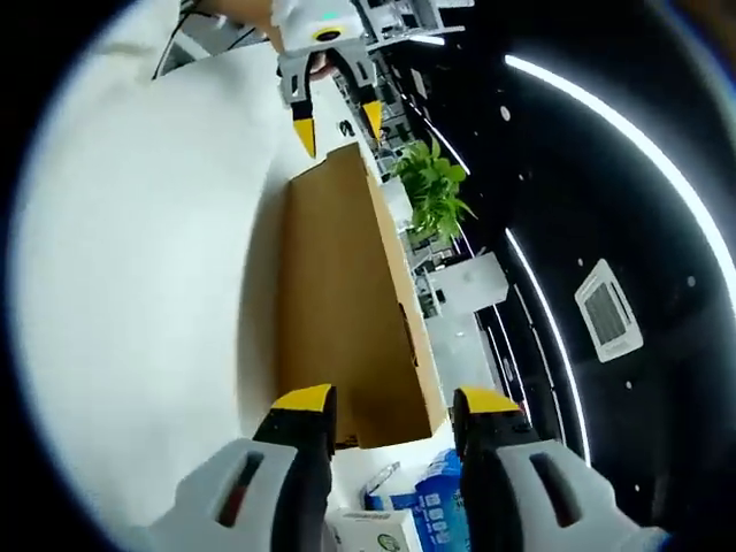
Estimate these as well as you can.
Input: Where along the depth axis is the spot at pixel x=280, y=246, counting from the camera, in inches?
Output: 8.6 inches.
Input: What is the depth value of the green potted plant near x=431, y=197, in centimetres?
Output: 73.6 centimetres.
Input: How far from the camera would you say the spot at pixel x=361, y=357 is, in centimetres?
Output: 13.7 centimetres.
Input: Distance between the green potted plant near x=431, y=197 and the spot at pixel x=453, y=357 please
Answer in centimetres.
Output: 75.6 centimetres.
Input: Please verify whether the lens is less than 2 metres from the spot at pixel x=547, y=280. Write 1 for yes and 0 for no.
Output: 0
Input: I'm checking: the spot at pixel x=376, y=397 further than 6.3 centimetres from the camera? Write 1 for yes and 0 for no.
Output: 1
